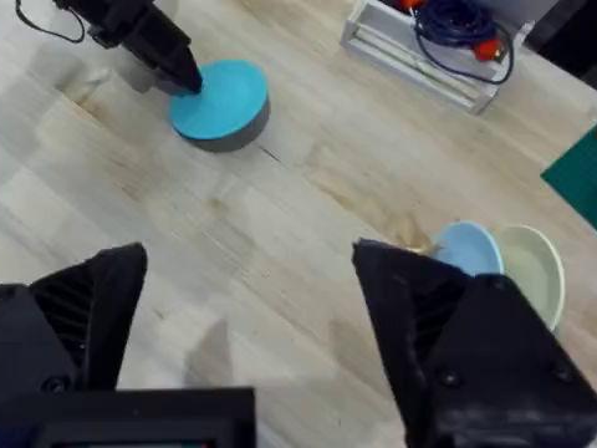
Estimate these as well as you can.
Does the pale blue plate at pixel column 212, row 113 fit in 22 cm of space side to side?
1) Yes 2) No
1
